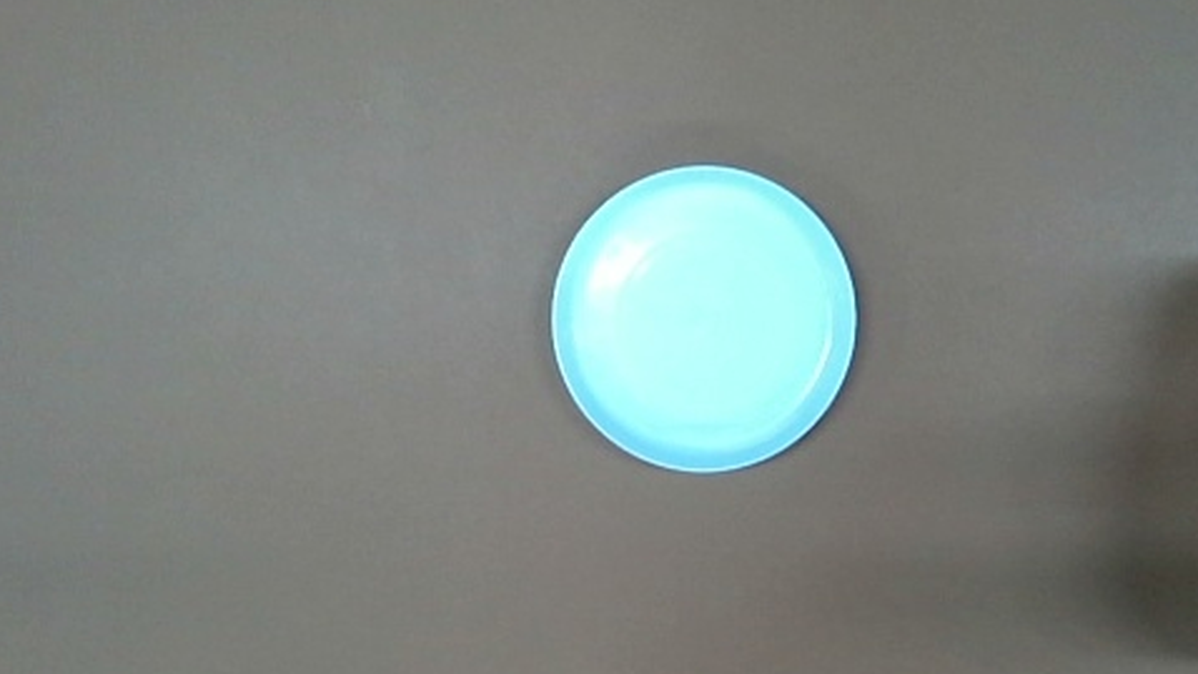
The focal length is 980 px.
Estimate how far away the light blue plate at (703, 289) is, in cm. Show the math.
Actual size ~ 18.6 cm
Edges: (597, 426), (811, 212)
Size in the image = sqrt((811 - 597)**2 + (426 - 212)**2) = 303 px
Distance = focal length * actual size / size in the image = 980 * 18.6 / 303 = 60.2 cm
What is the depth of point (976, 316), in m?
0.605
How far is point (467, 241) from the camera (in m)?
0.612
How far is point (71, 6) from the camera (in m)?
0.603
